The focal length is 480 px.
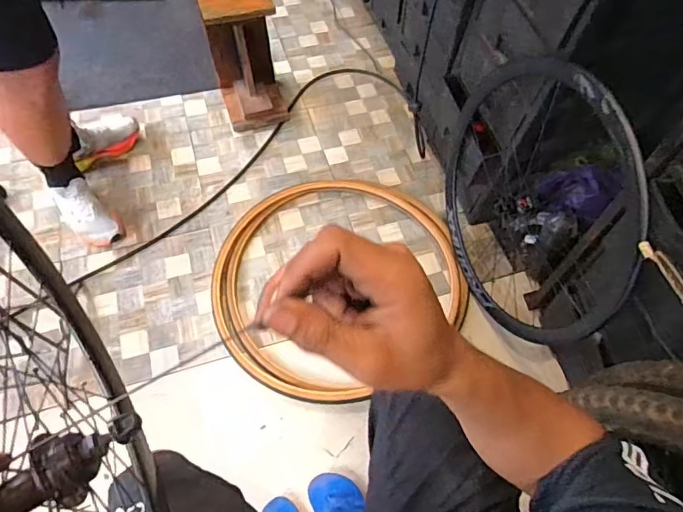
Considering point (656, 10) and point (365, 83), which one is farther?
point (365, 83)

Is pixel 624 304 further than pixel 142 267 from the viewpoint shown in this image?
No

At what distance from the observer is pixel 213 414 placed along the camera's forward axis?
3.647 feet

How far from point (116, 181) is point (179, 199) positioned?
191mm

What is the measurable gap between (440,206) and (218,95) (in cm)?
84.8

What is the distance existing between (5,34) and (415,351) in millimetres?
1007

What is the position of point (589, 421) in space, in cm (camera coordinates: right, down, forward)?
(20.8, 13.8, 39.5)

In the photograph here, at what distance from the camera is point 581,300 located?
1031 millimetres

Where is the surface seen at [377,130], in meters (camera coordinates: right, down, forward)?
(0.124, -0.422, 1.611)

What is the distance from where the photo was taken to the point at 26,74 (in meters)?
0.961

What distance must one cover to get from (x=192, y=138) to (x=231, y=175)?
0.202 meters

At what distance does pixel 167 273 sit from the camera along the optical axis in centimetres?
132.6

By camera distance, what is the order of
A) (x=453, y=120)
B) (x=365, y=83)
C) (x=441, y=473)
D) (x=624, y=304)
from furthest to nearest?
1. (x=365, y=83)
2. (x=453, y=120)
3. (x=624, y=304)
4. (x=441, y=473)

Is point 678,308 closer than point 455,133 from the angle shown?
Yes

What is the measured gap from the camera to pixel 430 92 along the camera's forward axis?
143.9 centimetres

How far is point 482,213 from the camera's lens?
1369 mm

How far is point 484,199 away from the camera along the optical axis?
1.335 meters

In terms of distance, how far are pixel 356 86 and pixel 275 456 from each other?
1.248 metres

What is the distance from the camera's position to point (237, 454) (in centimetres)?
109.4

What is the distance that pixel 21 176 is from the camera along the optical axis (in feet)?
4.798

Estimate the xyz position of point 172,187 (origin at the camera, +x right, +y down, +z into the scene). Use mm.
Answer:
(-502, -207, 1470)

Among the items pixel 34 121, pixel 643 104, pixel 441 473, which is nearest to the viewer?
pixel 441 473

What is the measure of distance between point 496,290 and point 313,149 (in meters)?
0.725
